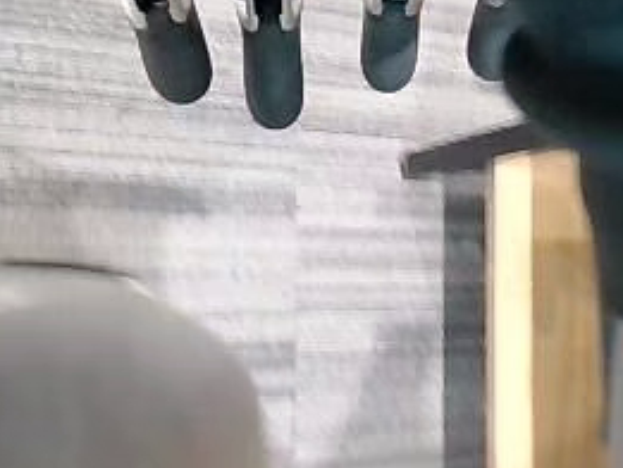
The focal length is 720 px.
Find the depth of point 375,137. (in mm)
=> Its depth is about 612 mm.
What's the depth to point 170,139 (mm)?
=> About 539 mm from the camera.
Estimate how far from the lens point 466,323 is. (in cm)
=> Somewhere near 64.4 cm.
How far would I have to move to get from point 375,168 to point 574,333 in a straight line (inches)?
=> 8.0 in
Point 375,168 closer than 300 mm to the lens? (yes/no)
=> no
